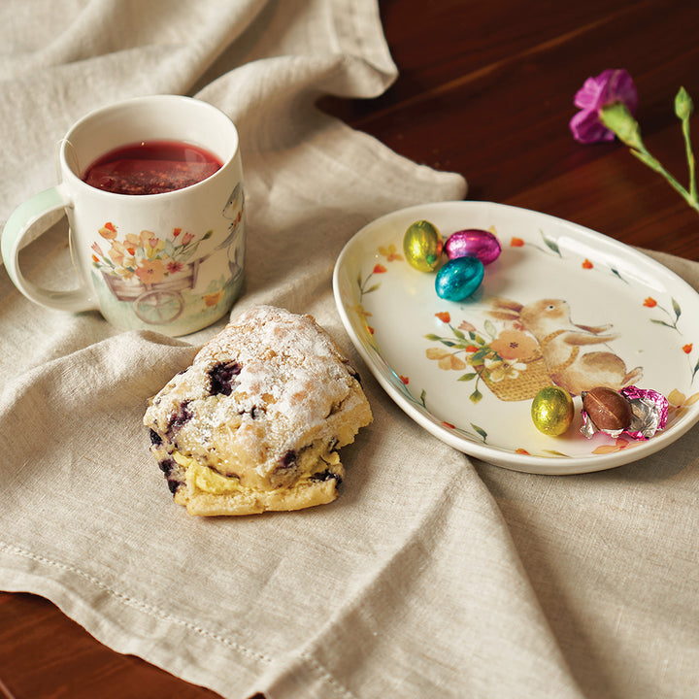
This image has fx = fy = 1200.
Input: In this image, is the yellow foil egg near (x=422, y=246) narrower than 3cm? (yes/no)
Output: yes
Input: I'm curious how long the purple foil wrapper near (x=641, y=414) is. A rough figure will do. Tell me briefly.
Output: My estimate is 4cm.
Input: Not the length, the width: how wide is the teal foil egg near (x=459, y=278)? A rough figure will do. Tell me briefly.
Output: About 2cm, judging by the image.
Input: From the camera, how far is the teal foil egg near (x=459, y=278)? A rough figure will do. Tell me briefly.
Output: Its depth is about 58cm.
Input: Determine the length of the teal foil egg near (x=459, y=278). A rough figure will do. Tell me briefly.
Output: It measures roughly 3cm.
